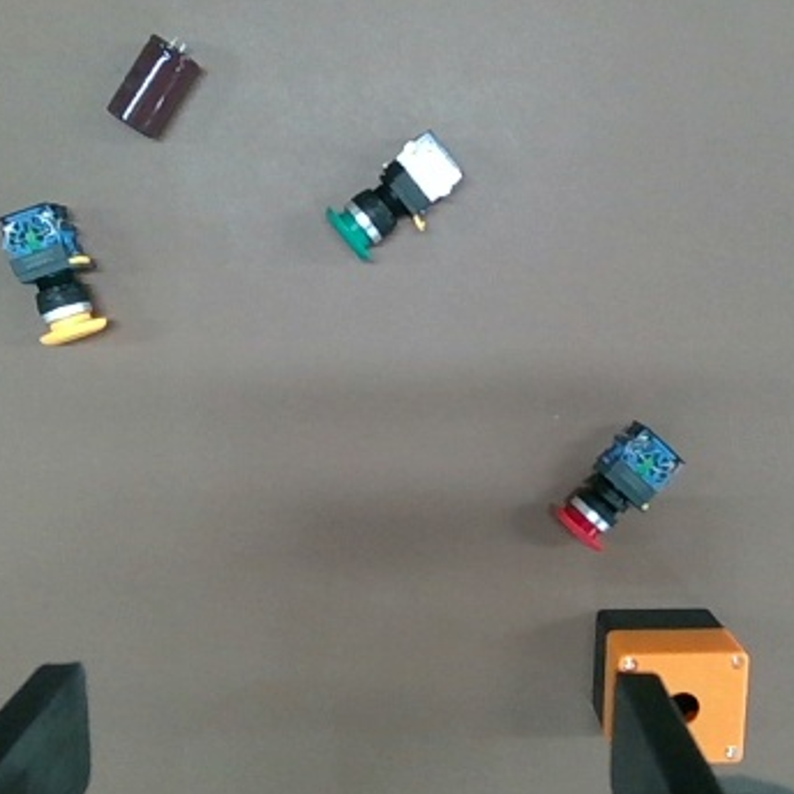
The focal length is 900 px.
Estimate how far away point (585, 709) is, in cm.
59.2
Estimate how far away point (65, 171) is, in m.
0.531
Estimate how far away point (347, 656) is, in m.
0.583
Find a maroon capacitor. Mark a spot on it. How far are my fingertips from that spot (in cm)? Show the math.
Where the fingertips would meet: pixel (357, 689), depth ≈ 16.4 cm
Maroon capacitor: pixel (151, 93), depth ≈ 50.4 cm
Forward = object depth − fingertip depth = 50.4 − 16.4 = 34.0 cm
Right of the fingertips ≈ -13.9 cm
Down from the fingertips ≈ -21.3 cm
Straight-line distance = √(forward² + right² + down²) = √(34.0² + (-13.9)² + (-21.3)²) = 42.5 cm
